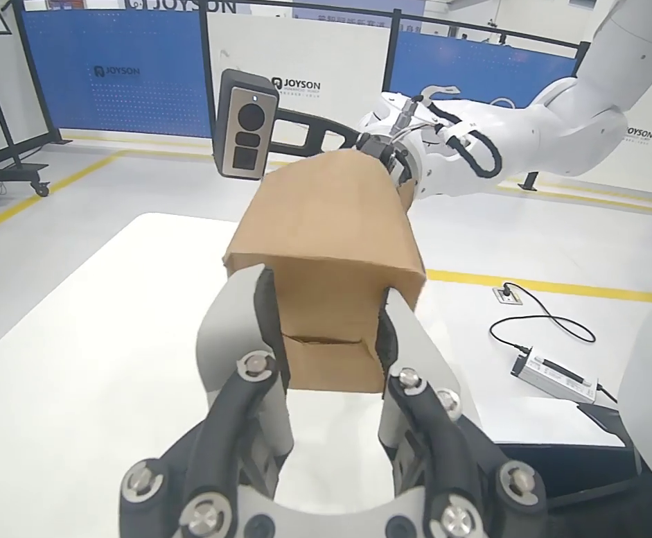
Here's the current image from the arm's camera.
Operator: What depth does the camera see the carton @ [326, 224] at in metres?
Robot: 0.13 m
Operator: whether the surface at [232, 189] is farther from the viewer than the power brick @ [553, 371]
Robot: yes
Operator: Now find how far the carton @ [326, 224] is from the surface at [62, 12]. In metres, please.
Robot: 3.77 m
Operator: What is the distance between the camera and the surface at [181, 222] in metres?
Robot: 0.70 m
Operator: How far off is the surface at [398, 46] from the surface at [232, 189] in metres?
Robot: 1.67 m
